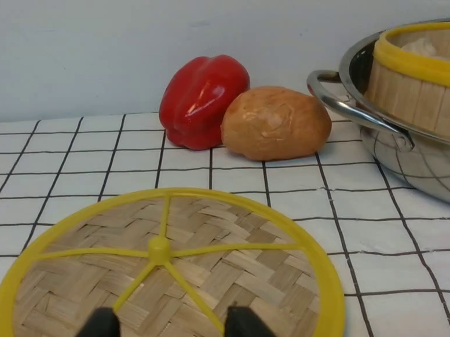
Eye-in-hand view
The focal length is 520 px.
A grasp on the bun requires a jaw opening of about 0.061 meters.
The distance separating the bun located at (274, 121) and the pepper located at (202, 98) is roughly 0.069 meters.
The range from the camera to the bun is 0.420 meters.
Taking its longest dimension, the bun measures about 0.091 meters.
